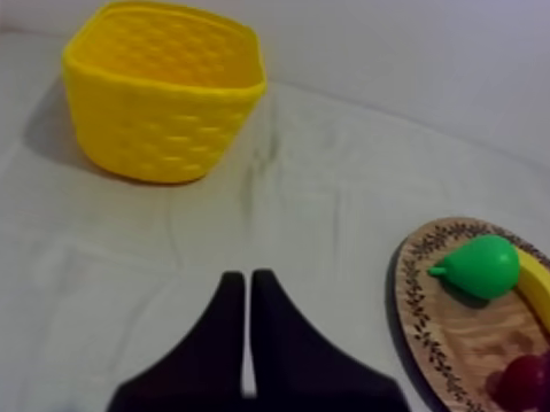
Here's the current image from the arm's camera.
<question>How far does point [496, 376] sit from point [440, 391]? (Unit: cm) Spell it out.</question>
<answer>Eight centimetres</answer>
<question>How far does point [537, 359] sit from point [488, 378]? (Unit: cm) Spell it out.</question>
<answer>Five centimetres</answer>
<question>How far does point [483, 277] sit from point [91, 179]? (Unit: cm) Spell it out.</question>
<answer>Forty centimetres</answer>
<question>Looking at this photo, what's the depth of point [419, 379]? (Unit: cm) Spell it out.</question>
<answer>Thirty-four centimetres</answer>
<question>Do you think point [91, 179] or point [496, 376] is closer to the camera?</question>
<answer>Point [496, 376]</answer>
